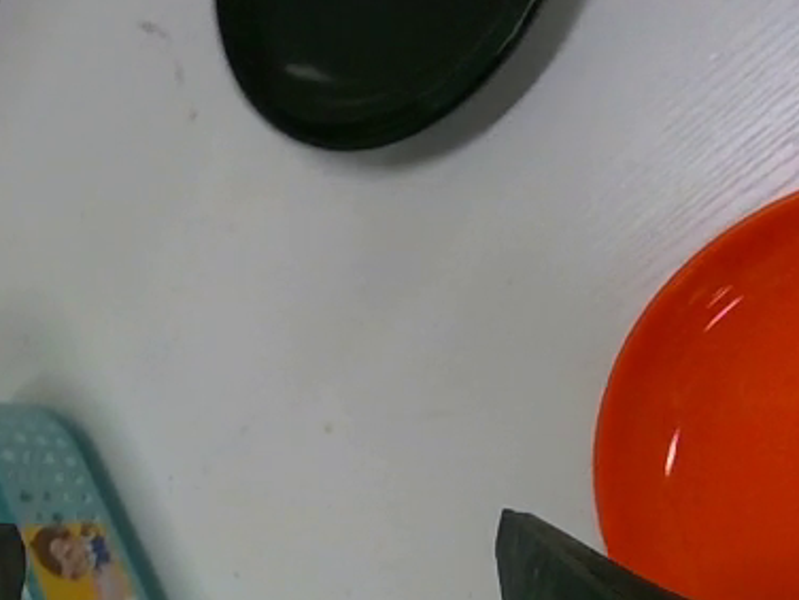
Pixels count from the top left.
Query: Relative to my fingertips, how far to the side is the black plate @ <381, 7>? Reply in plain English.
Result: Roughly 0.038 meters right for the black plate @ <381, 7>.
Query: Distance the end effector must still advance to draw even with the black plate @ <381, 7>? Reply in plain English.
Result: Roughly 0.214 meters.
